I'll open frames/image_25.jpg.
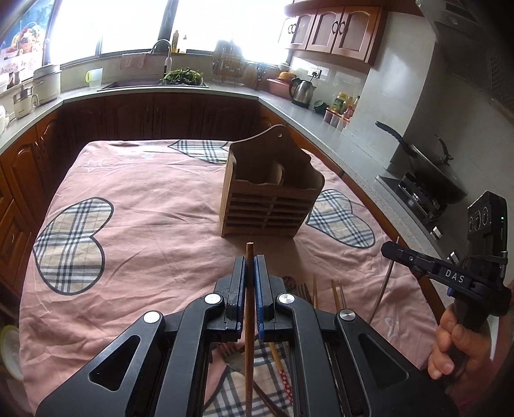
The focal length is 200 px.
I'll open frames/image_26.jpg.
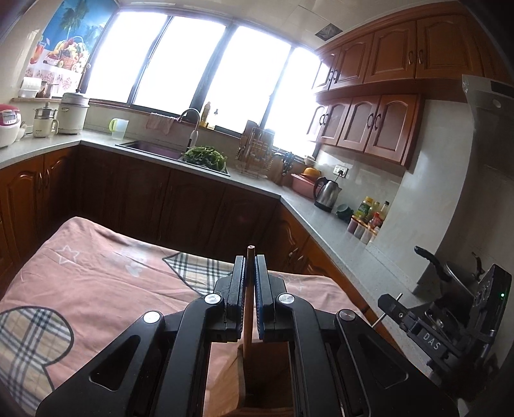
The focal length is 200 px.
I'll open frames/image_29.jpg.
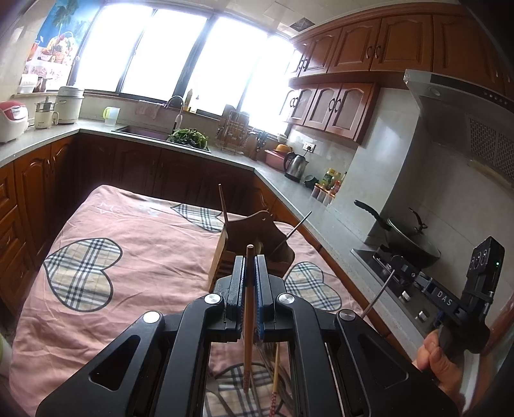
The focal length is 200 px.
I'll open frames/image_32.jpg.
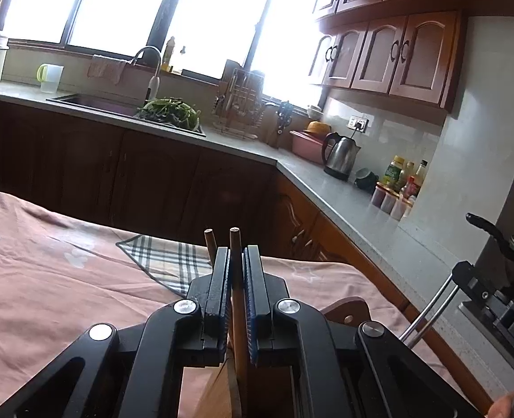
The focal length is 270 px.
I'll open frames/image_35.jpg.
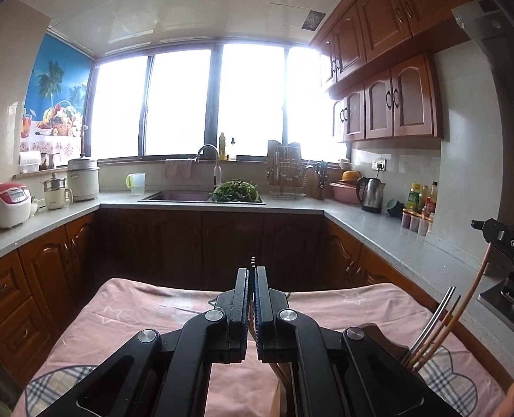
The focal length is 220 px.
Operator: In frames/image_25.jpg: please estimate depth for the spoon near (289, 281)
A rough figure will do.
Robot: 11 inches
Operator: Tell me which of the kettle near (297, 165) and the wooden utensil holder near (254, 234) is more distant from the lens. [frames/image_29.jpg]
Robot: The kettle
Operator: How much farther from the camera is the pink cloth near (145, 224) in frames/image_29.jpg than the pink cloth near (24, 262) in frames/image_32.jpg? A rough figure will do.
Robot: 9 inches
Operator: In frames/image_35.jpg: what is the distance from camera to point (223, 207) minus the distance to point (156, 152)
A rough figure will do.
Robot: -25 inches
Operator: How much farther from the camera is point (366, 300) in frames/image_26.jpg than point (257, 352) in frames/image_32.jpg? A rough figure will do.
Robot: 16 inches
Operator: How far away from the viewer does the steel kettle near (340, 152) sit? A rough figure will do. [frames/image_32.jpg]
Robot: 55 inches
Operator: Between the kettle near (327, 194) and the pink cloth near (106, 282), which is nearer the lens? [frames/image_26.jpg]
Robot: The pink cloth
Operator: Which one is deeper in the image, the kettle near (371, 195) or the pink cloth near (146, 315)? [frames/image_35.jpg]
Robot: The kettle
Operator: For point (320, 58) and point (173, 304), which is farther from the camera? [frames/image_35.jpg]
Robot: Point (320, 58)
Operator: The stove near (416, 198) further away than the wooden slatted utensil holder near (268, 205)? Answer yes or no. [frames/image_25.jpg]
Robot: Yes
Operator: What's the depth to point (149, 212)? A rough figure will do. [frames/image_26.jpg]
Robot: 47 inches
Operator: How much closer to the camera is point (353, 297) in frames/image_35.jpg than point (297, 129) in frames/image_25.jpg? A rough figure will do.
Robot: 15 inches
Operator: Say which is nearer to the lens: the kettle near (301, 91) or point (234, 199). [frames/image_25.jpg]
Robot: Point (234, 199)
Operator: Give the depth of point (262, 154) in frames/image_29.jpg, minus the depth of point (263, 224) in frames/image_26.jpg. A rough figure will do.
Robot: 23 inches
